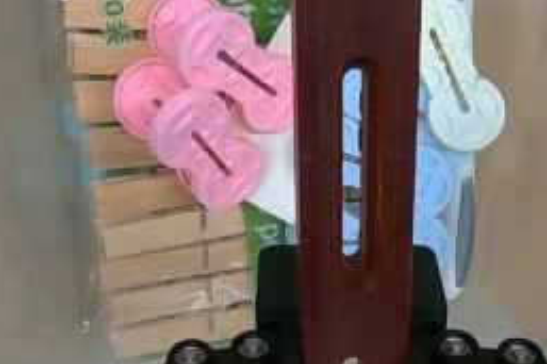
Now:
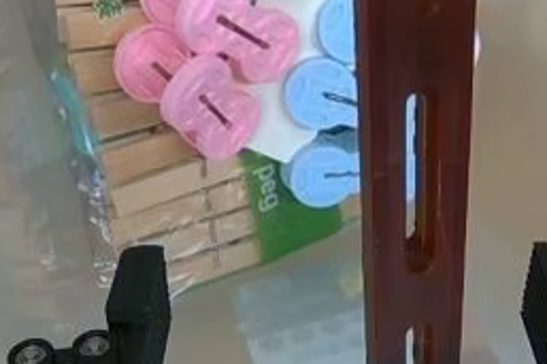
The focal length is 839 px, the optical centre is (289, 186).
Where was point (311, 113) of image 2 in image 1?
hidden
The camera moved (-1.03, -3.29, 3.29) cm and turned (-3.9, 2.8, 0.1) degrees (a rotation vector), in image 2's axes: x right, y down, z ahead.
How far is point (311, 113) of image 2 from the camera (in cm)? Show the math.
Match in image 1: hidden, so can't triangulate
Estimated depth ≈ 28.8 cm
